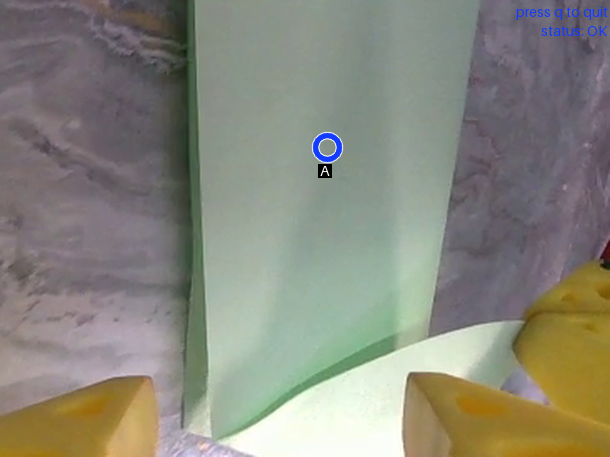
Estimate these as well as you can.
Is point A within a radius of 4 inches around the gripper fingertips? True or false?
True

